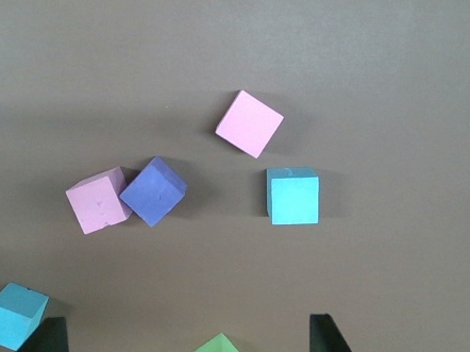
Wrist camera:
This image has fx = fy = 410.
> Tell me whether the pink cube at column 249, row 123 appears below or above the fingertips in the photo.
Above
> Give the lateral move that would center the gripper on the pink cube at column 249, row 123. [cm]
5.2 right
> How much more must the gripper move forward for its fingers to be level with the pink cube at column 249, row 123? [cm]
33.4
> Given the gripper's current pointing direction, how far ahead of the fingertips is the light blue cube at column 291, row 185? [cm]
34.6
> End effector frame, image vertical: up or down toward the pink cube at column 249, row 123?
up
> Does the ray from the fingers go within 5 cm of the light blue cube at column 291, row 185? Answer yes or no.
No
